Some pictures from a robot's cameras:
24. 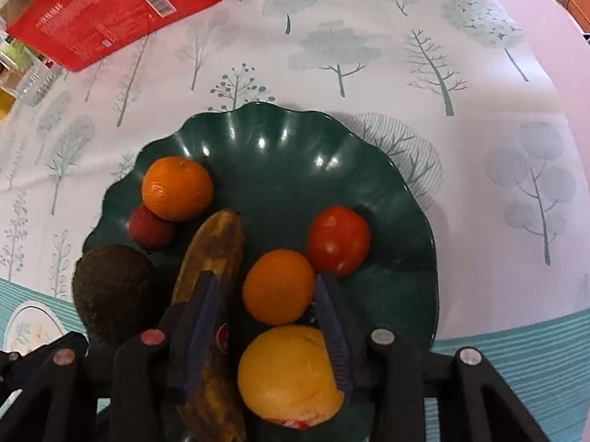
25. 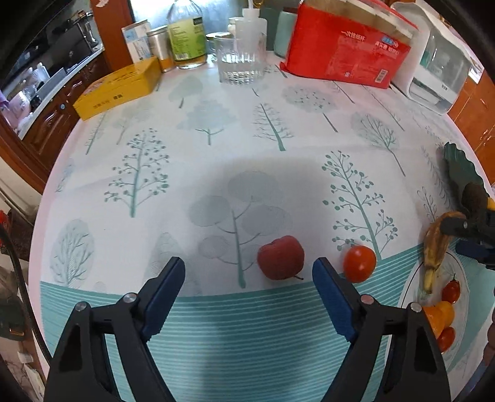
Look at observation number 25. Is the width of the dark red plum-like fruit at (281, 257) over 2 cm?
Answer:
Yep.
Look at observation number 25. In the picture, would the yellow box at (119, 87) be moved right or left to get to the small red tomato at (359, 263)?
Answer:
Right.
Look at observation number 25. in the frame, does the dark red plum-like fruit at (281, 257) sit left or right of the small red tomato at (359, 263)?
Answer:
Left.
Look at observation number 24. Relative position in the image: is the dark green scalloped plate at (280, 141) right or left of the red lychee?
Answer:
Right.
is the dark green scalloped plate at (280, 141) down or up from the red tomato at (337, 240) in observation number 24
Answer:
Up.
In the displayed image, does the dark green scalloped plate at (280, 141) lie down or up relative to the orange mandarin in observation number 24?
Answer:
Up.
